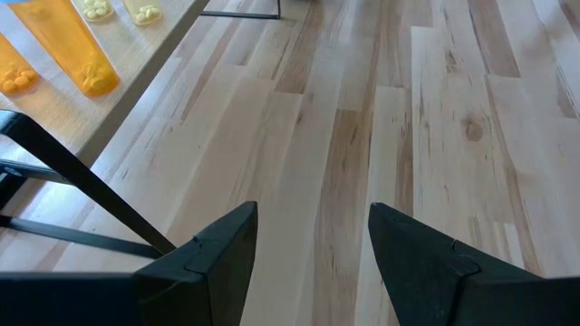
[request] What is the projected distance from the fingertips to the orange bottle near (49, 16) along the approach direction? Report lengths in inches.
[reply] 2.4in more.
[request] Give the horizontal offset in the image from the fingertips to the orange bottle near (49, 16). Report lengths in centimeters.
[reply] Best guess: 12.9cm to the left.
